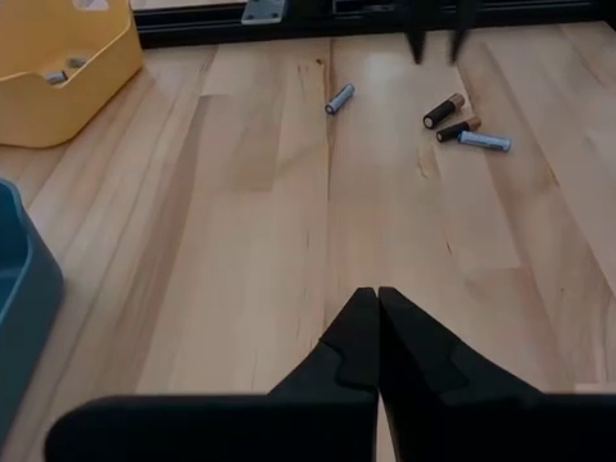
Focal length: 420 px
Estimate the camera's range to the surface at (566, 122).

Around 36.2 cm.

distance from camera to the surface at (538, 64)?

Around 42.7 cm.

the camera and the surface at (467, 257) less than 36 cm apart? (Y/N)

Y.

